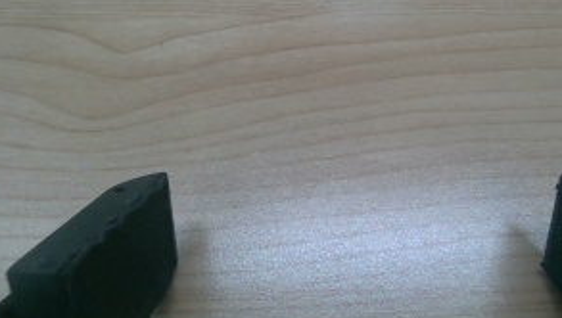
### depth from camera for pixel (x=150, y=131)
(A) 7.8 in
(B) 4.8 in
B

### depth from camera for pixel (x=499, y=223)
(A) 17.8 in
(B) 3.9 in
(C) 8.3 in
B

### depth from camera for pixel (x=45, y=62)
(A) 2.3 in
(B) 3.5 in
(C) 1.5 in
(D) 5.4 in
D

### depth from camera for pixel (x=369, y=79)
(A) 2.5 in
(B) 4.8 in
B

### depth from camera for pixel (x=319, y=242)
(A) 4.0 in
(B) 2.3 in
A

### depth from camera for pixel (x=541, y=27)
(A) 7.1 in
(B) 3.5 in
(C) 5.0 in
C

